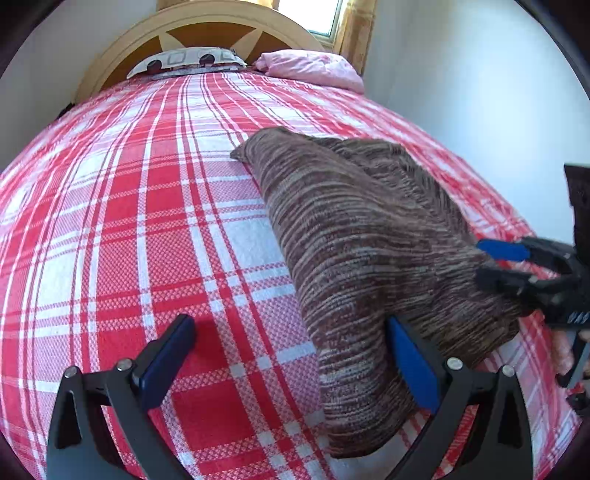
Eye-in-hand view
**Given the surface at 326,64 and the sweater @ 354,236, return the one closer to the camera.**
I'd say the sweater @ 354,236.

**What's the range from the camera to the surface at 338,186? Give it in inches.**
It's roughly 4.6in from the lens.

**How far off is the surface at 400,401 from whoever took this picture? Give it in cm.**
It's roughly 8.6cm from the lens.

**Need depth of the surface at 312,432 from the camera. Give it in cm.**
About 8.8cm.

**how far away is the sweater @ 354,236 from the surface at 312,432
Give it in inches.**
4.0in or so.

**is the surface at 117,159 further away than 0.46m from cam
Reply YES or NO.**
NO

